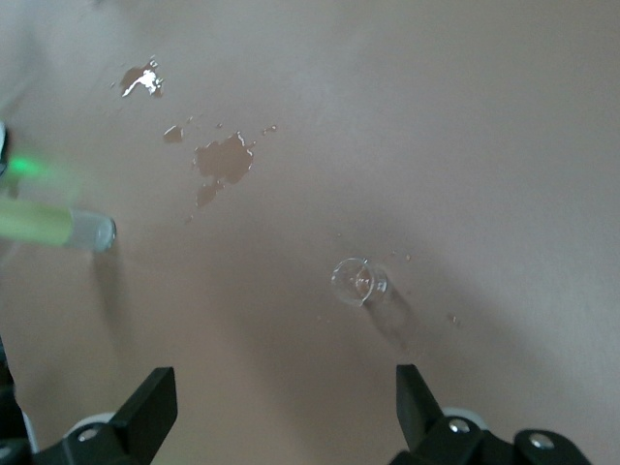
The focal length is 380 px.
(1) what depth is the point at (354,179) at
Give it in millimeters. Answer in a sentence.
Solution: The camera is separated from the point at (354,179) by 505 mm.
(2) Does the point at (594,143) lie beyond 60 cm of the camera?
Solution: no
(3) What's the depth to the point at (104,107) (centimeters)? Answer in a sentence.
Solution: The point at (104,107) sits 82.5 cm from the camera.
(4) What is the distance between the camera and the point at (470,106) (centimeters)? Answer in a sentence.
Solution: The point at (470,106) is at a depth of 44.8 cm.
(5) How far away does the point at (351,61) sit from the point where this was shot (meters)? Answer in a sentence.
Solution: The distance between the lens and the point at (351,61) is 0.538 m.
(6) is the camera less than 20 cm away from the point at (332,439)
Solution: no
